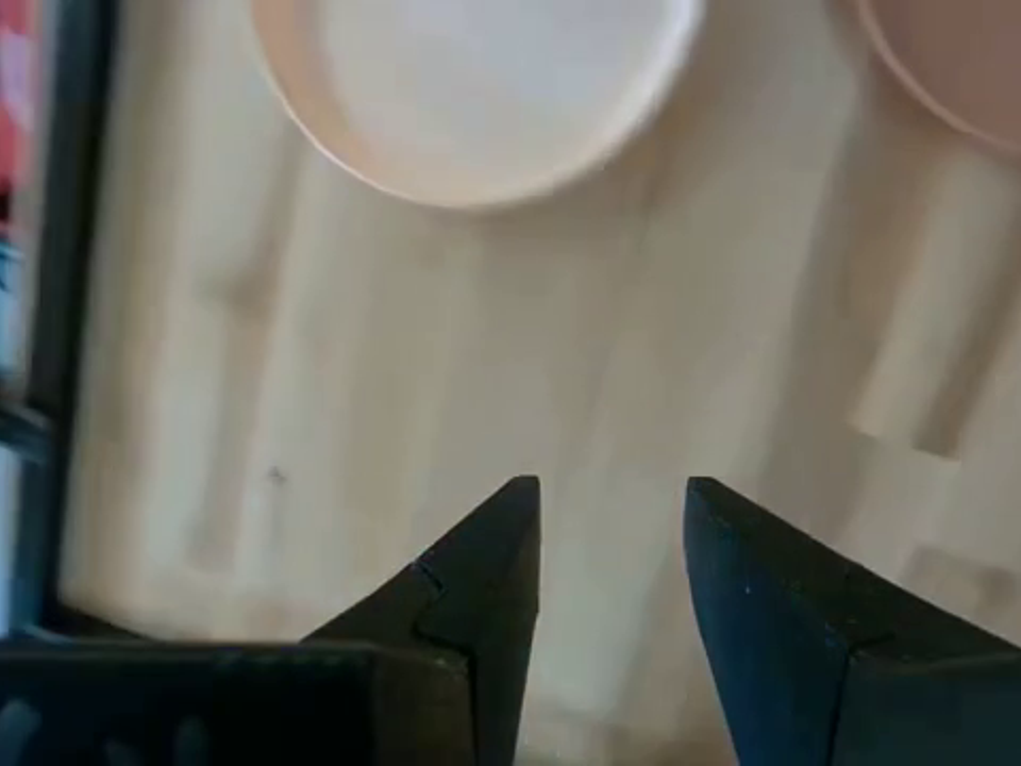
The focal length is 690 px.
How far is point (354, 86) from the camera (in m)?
0.30
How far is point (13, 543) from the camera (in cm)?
35.9
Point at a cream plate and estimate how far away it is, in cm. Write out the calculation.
Location: (479, 86)
Opposite edges: (288, 105), (658, 105)
Size in the image = 658 - 288 = 370 px
Actual size ≈ 15.6 cm
Depth = focal length · actual size / size in the image = 690 · 15.6 / 370 = 29.1 cm
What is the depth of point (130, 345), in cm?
34.3
